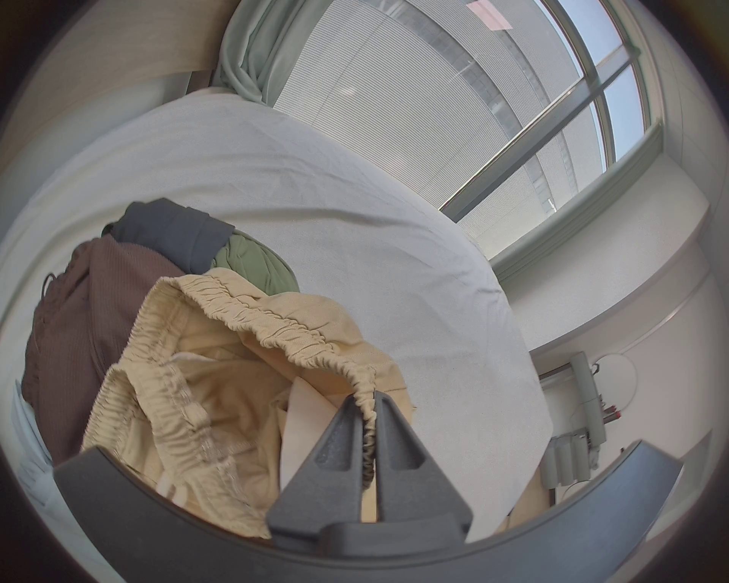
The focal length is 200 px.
How far back from the lens is the spot at pixel (502, 151)?
98.3 cm

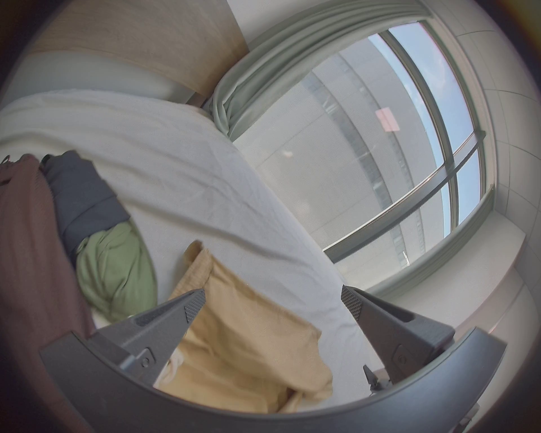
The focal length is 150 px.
How far back from the lens is the spot at pixel (195, 116)?
60.3 cm

